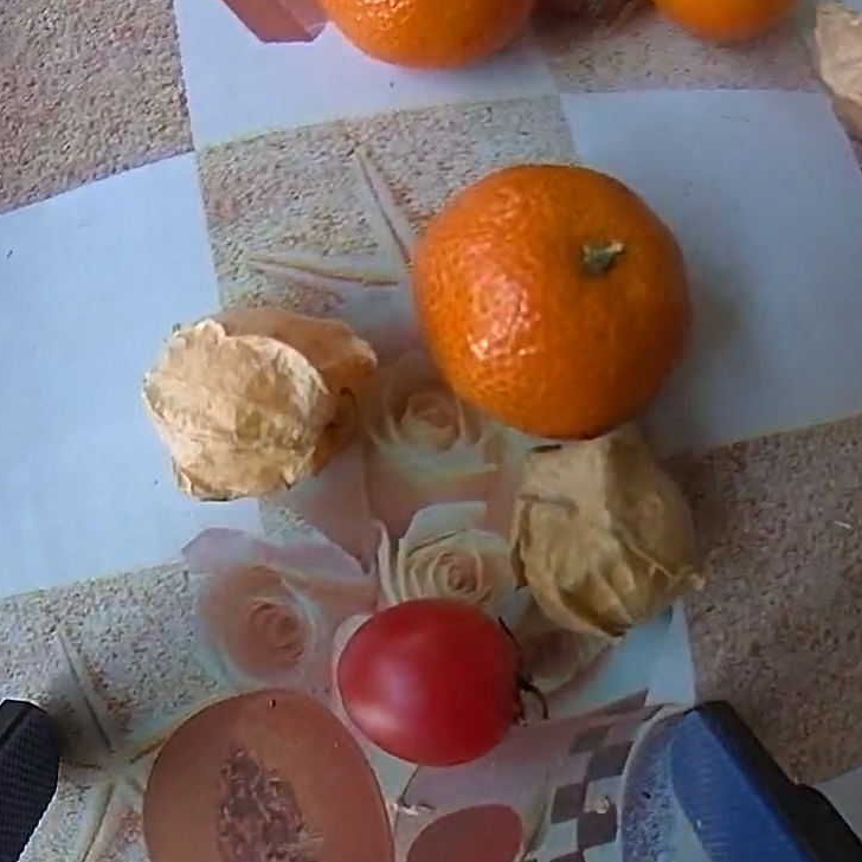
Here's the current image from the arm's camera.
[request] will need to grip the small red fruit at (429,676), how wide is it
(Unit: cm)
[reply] 2.5 cm.
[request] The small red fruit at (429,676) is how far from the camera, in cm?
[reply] 9.1 cm.
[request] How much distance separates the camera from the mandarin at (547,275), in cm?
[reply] 7.9 cm.
